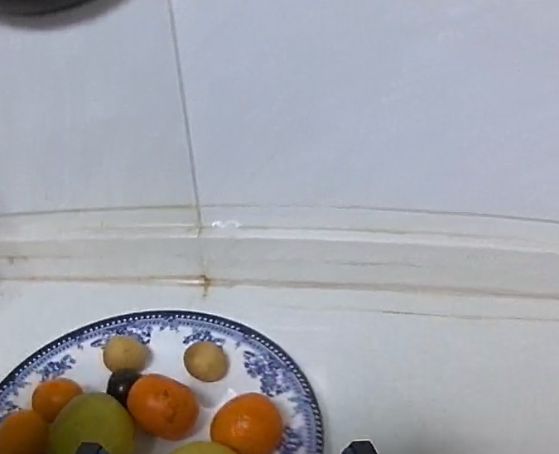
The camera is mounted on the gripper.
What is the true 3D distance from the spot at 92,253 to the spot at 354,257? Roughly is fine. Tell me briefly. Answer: Roughly 9 inches.
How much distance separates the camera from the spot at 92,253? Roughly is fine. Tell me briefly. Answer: It's about 16 inches away.
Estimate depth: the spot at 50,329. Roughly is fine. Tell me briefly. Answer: 15 inches, roughly.
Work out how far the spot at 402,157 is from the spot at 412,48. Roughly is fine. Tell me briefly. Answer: It's about 3 inches.
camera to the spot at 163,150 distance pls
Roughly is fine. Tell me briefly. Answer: Roughly 15 inches.
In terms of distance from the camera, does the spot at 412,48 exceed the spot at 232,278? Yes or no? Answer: no
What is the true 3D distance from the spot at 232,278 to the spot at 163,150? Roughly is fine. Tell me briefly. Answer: I get 5 inches.
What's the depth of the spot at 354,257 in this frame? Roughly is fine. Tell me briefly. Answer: Close to 15 inches.
